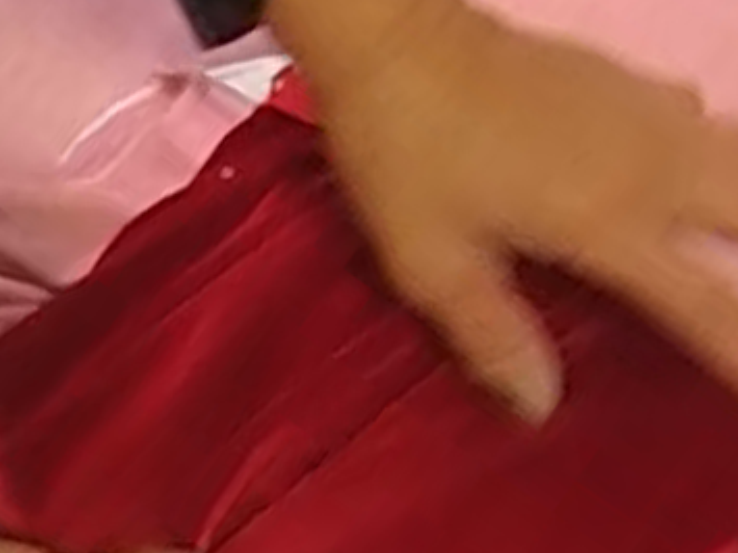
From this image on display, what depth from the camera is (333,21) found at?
0.39 metres

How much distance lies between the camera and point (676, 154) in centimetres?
42.0

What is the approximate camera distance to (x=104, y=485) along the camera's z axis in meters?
0.46

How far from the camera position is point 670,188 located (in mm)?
417

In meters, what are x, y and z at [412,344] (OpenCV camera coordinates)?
(0.013, 0.021, 0.451)

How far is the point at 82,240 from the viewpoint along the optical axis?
525 mm

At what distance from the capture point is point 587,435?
43.3cm

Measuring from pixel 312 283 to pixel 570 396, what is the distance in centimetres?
8.8

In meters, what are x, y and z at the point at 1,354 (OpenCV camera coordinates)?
(-0.122, 0.026, 0.481)

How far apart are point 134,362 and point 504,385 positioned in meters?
0.12

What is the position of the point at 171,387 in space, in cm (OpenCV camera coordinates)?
(-6.3, 3.5, 46.2)

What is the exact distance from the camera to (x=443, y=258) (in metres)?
0.41

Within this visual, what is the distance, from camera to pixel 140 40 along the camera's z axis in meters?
0.64

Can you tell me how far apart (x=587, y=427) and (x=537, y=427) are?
0.01 m

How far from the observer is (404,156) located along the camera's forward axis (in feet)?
1.30

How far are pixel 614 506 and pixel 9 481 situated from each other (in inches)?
7.33
